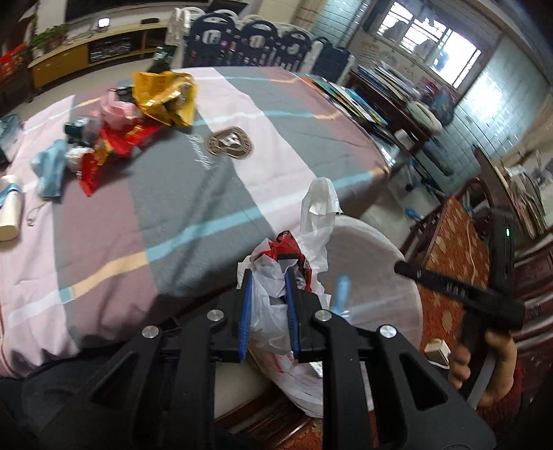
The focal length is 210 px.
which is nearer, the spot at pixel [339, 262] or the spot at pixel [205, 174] The spot at pixel [205, 174].
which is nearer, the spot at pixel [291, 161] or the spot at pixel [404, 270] The spot at pixel [404, 270].
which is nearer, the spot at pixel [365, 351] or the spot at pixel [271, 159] The spot at pixel [365, 351].
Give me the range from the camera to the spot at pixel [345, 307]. Around 0.384 metres.
